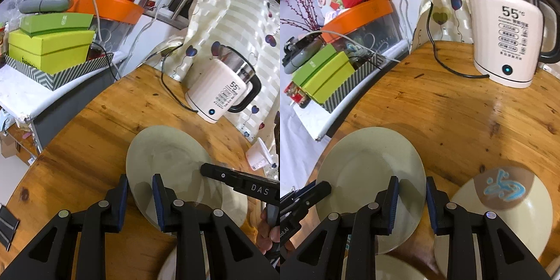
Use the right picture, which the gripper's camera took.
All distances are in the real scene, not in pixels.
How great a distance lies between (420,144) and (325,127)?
26.6 cm

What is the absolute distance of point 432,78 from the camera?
24.5 centimetres

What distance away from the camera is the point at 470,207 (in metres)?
0.118

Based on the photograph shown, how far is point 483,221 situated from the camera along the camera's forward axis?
62 mm

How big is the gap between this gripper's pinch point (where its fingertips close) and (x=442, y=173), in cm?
4.7

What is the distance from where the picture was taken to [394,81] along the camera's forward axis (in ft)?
0.891

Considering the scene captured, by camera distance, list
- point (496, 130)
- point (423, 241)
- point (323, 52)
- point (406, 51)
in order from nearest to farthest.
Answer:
point (423, 241) < point (496, 130) < point (323, 52) < point (406, 51)

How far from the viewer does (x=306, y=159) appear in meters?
0.781

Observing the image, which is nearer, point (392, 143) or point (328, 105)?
point (392, 143)

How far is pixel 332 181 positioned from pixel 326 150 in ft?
0.401

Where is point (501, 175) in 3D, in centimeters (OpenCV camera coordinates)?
(9.0, 3.7, 12.1)

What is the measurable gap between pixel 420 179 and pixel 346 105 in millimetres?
310

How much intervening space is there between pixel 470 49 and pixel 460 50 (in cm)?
3.5

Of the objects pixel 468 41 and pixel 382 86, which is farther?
pixel 468 41

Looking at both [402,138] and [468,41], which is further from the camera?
[468,41]

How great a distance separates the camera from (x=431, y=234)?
0.406ft

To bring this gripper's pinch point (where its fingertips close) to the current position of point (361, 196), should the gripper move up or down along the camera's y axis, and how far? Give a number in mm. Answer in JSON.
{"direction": "down", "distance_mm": 20}

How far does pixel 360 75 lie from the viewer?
1.021 ft

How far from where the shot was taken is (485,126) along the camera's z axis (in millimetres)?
172

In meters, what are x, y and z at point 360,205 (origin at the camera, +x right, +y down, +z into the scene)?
(-0.065, 0.073, 0.123)

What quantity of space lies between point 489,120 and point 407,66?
23.4 cm

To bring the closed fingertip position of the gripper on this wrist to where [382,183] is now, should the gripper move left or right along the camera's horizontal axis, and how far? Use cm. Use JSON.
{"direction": "left", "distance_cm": 3.0}

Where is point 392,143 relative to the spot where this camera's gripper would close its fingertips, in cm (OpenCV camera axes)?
(-2.1, -3.9, 1.2)

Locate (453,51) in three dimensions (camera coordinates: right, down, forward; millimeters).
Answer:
(95, -239, 291)

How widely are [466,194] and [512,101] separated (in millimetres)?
175

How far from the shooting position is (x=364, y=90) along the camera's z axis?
0.348m

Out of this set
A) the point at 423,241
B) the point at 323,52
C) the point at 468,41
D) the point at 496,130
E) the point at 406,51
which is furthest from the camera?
the point at 406,51
